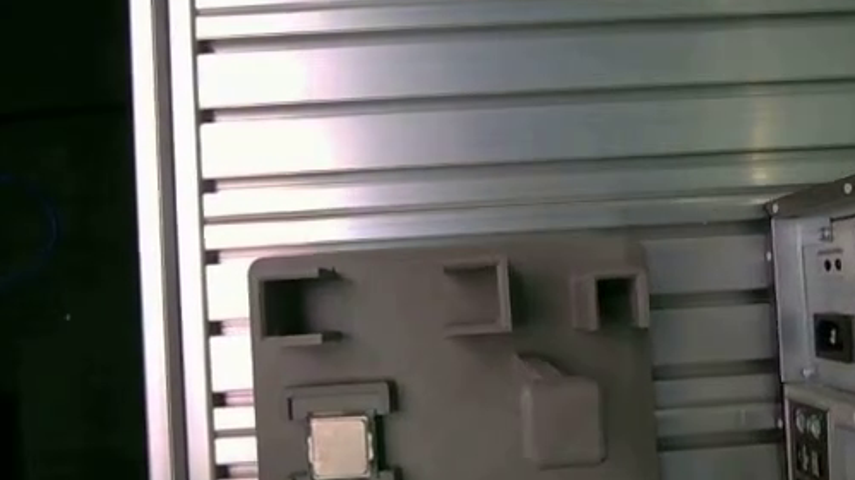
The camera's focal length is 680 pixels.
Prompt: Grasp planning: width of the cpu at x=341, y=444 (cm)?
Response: 3.4 centimeters

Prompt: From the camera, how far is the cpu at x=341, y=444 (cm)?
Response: 36.0 centimeters

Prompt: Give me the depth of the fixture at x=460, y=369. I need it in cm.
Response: 37.5 centimeters

